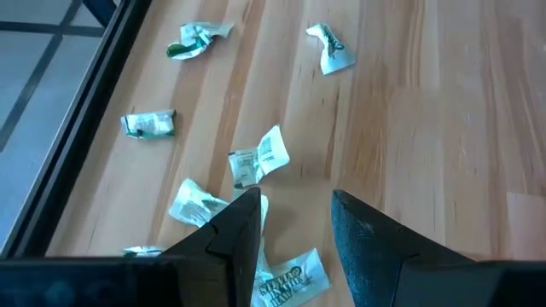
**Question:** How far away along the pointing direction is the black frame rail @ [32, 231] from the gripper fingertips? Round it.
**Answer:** ~10 centimetres

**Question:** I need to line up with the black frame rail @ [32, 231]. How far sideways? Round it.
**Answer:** Left: 22 centimetres

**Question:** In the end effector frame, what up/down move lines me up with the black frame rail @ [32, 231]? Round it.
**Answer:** Down: 8 centimetres

